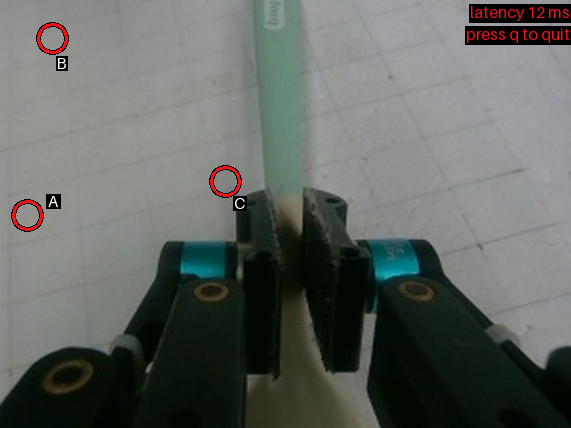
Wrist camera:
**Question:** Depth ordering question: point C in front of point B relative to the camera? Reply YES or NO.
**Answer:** YES

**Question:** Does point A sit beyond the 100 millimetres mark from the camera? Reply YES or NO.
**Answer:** YES

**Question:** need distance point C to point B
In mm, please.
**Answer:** about 104 millimetres

